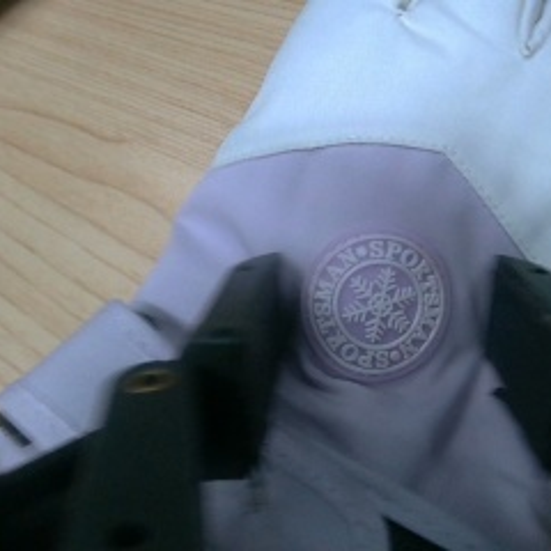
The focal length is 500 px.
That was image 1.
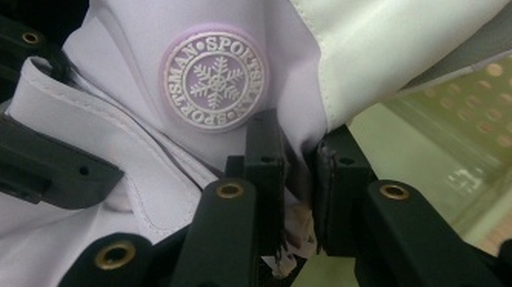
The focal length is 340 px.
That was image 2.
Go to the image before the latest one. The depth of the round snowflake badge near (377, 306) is 9.3 centimetres.
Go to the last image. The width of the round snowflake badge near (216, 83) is 2.6 centimetres.
